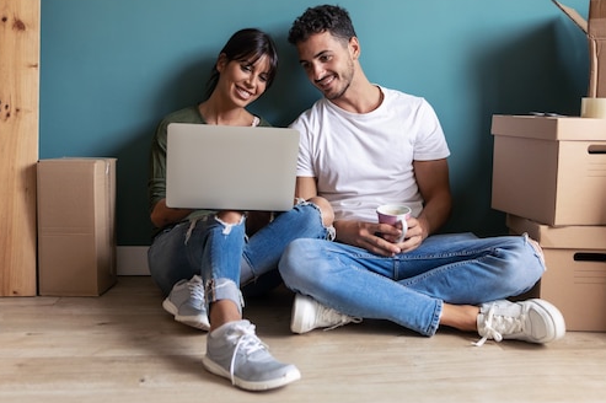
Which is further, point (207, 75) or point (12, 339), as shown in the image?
point (207, 75)

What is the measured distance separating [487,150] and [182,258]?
1121mm

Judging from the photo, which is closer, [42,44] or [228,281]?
[228,281]

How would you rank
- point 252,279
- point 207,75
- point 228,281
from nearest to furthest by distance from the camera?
point 228,281 < point 252,279 < point 207,75

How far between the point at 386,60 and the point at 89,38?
0.97m

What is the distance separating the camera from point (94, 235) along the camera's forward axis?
2.17 meters

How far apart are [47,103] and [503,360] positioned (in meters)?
1.60

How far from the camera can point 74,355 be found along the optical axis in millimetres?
1658

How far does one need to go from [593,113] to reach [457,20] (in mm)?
632

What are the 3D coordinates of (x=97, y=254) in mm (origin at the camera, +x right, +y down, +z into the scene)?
(-625, 163, 2186)

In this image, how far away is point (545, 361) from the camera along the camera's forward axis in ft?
5.49

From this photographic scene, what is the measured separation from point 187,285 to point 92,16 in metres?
0.96

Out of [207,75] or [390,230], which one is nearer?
[390,230]

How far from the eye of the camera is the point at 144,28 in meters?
2.31

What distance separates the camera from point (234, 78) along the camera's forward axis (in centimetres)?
214

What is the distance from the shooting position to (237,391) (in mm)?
1466

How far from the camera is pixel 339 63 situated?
6.99ft

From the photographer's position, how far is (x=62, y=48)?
230 cm

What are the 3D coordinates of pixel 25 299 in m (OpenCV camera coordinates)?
(-0.84, 0.29, 2.16)

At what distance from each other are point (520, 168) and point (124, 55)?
129cm

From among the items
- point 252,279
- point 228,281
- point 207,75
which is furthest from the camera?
point 207,75

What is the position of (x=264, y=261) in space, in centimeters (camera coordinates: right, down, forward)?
(-10, 16, 195)

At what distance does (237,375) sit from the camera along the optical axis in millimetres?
1478
